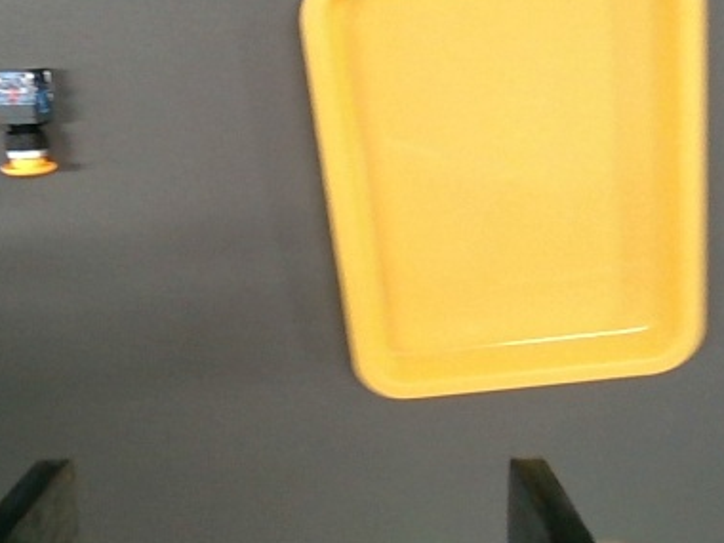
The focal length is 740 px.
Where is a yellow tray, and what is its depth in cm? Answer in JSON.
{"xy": [509, 88], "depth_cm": 53.5}
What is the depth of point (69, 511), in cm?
14.8
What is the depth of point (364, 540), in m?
0.670
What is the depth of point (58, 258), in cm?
60.3
